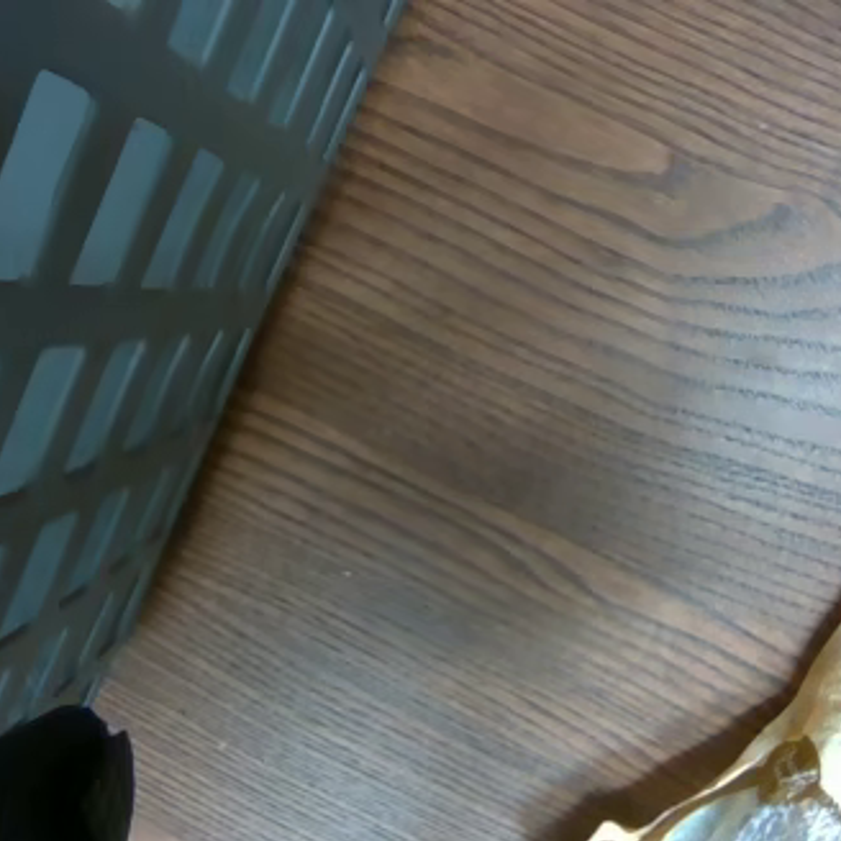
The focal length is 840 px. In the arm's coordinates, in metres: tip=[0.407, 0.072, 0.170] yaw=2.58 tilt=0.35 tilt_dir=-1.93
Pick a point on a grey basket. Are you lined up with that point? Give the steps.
Grey basket: at (6, 178)
Where the gripper would land: (549, 505)
Gap right in the image ≈ -0.059 m
Gap up in the image ≈ 0.066 m
Image right, in the arm's axes = (cos(yaw), sin(yaw)) = (cos(2.58), sin(2.58)) = (-0.846, 0.533)
Image up, in the arm's axes = (-sin(yaw), cos(yaw)) = (-0.533, -0.846)
Move = gap right × image right + gap up × image up = -0.059 × (-0.846, 0.533) + 0.066 × (-0.533, -0.846) = (0.015, -0.087) m
New position = tip + move = (0.407, 0.072) + (0.015, -0.087) = (0.422, -0.015) m
Distance to move = √(0.015² + (-0.087)²) = 0.088 m
Lined up (within 0.02 m)? 0.088 ≥ 0.02, so no
